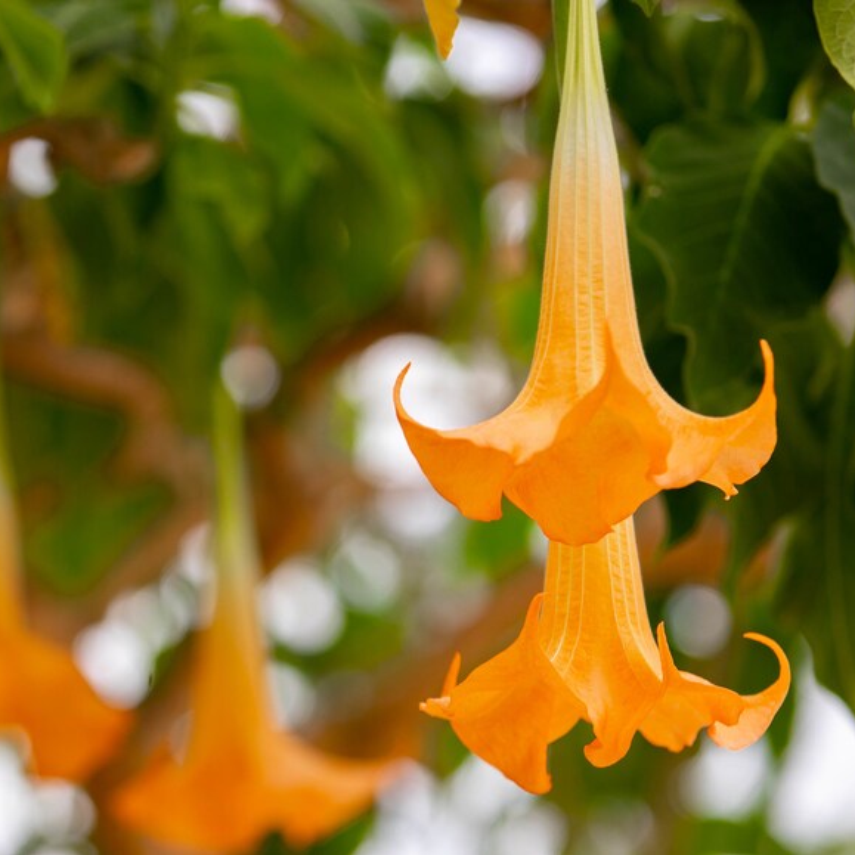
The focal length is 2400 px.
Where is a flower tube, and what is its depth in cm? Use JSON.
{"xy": [594, 675], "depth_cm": 80.4}
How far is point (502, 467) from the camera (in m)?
0.760
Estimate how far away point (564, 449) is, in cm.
76.7
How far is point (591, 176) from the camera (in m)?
0.806
